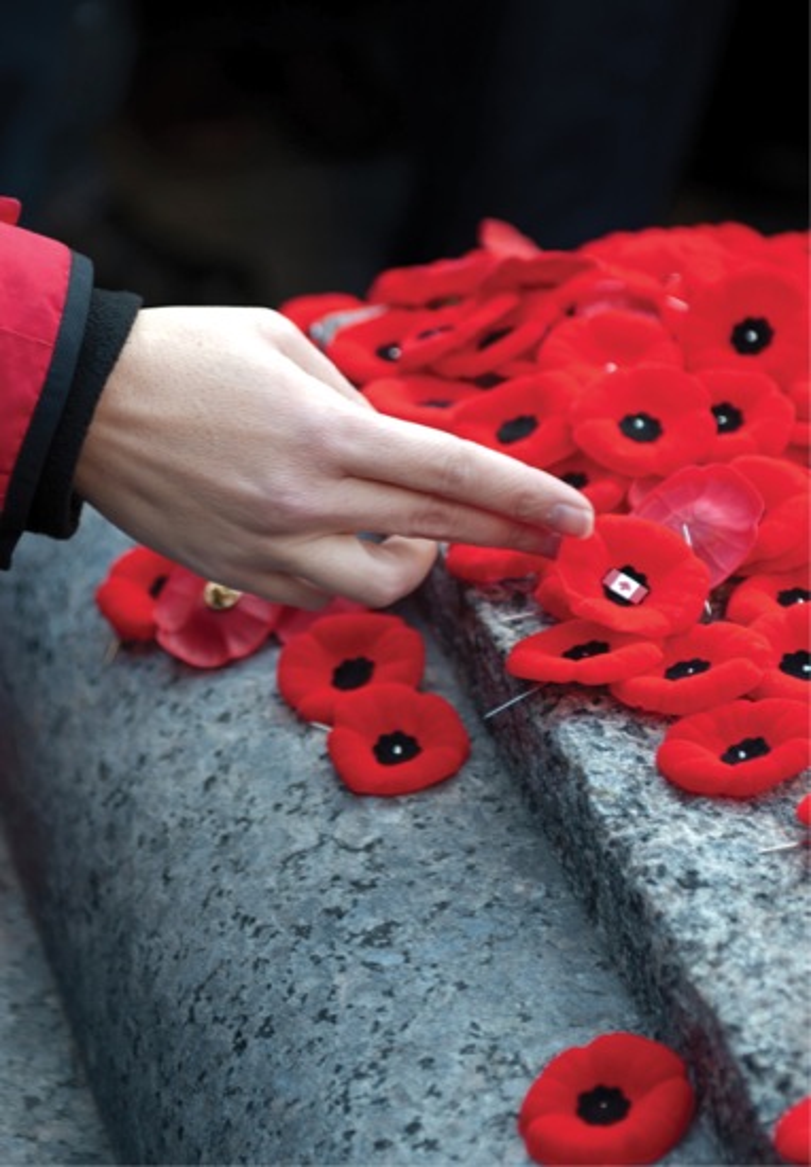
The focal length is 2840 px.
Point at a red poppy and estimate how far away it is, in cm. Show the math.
Location: (699, 671)
Endpoints: (618, 699), (767, 643)
Size in the image = sqrt((767 - 618)**2 + (699 - 643)**2) = 159 px
Real size ~ 4.7 cm
Distance from the camera = focal length * real size / size in the image = 2840 * 4.7 / 159 = 83.9 cm
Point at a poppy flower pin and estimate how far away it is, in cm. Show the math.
Location: (633, 578)
Endpoints: (557, 559), (705, 597)
Size in the image = sqrt((705 - 557)**2 + (597 - 559)**2) = 153 px
Real size ~ 4.7 cm
Distance from the camera = focal length * real size / size in the image = 2840 * 4.7 / 153 = 87.2 cm
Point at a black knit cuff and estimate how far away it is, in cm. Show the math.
Location: (81, 412)
Endpoints: (43, 533), (117, 293)
Size in the image = sqrt((117 - 43)**2 + (533 - 293)**2) = 251 px
Real size ~ 7.4 cm
Distance from the camera = focal length * real size / size in the image = 2840 * 7.4 / 251 = 83.7 cm
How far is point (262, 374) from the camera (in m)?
0.828
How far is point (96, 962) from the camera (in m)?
0.920
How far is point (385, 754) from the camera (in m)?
0.886
